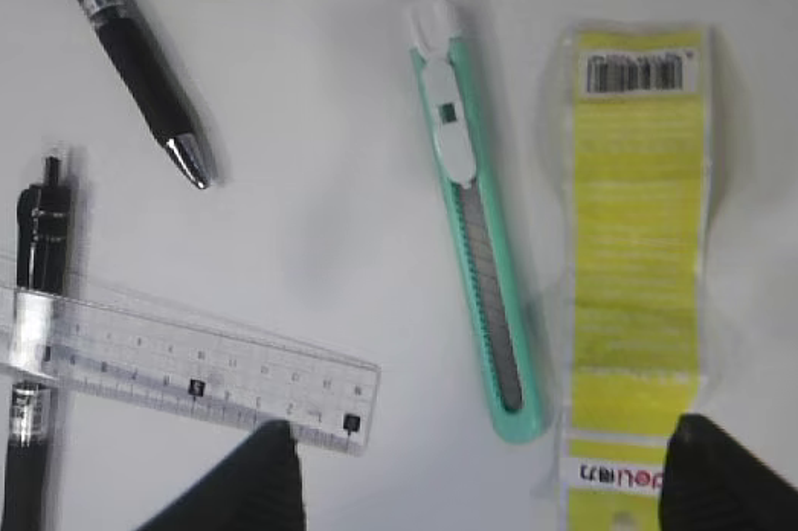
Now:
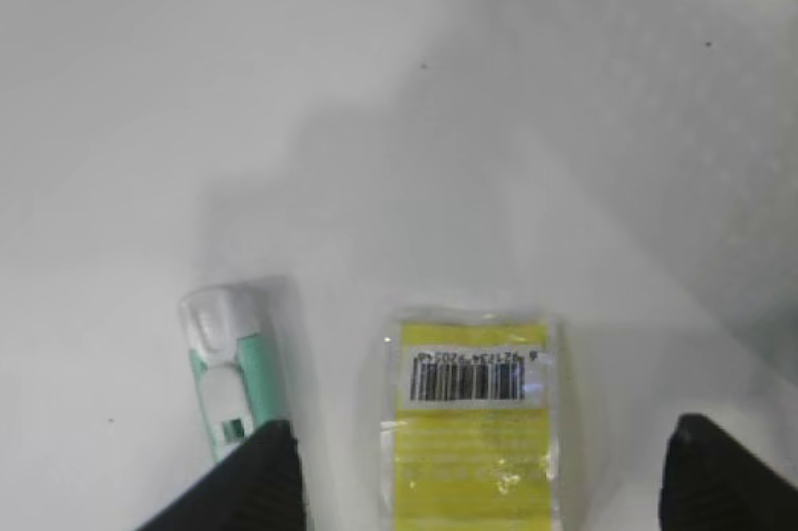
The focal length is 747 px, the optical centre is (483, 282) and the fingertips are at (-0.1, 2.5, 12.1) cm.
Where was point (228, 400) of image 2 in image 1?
[443, 88]
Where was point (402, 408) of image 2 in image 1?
[580, 97]
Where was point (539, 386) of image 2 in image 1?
[694, 78]
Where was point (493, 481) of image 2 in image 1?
[655, 152]
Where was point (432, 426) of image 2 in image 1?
[605, 111]
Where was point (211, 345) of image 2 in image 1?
[428, 44]
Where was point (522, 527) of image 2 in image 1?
[677, 186]
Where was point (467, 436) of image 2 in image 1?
[633, 117]
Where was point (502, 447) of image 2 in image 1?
[663, 126]
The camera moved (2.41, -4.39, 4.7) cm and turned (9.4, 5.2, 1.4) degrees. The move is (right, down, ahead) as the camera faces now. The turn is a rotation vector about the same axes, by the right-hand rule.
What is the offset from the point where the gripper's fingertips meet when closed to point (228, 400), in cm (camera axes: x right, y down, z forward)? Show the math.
Match in image 1: (443, 88)
Lens distortion: small
Without the rotation = (443, 88) rotated by (-9.4, -5.2, -1.4) degrees = (373, 215)
Parallax in y = 215 - 400 = -185 px
Pixels from centre = 215 - 282 = -67 px
Depth = (focal length * move down - pixels from centre * move ahead) / parallax = (747 * (-4.39) - (-67) * 4.7) / (-185) = (-3279.33 - (-314.9)) / (-185) = -2964.43 / (-185) = 16.0 cm
Right of the camera = (x - centre x) * depth / focal length = (228 - 483) * 16.0 / 747 = -5.5 cm
Down from the camera = (y - centre y) * depth / focal length = (400 - 282) * 16.0 / 747 = 2.5 cm
Offset = (right, down, depth) - fingertips = (-5.5, 2.5, 16.0) - (-0.1, 2.5, 12.1) = (-5.4, 0.0, 3.9) cm
Between the fingers? no
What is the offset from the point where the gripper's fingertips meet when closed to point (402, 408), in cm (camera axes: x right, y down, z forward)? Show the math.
Match in image 1: (580, 97)
Lens distortion: small
Without the rotation = (580, 97) rotated by (-9.4, -5.2, -1.4) degrees = (507, 223)
Parallax in y = 223 - 408 = -185 px
Pixels from centre = 223 - 282 = -59 px
Depth = (focal length * move down - pixels from centre * move ahead) / parallax = (747 * (-4.39) - (-59) * 4.7) / (-185) = (-3279.33 - (-277.3)) / (-185) = -3002.03 / (-185) = 16.2 cm
Right of the camera = (x - centre x) * depth / focal length = (402 - 483) * 16.2 / 747 = -1.8 cm
Down from the camera = (y - centre y) * depth / focal length = (408 - 282) * 16.2 / 747 = 2.7 cm
Offset = (right, down, depth) - fingertips = (-1.8, 2.7, 16.2) - (-0.1, 2.5, 12.1) = (-1.7, 0.2, 4.1) cm
Between the fingers? no
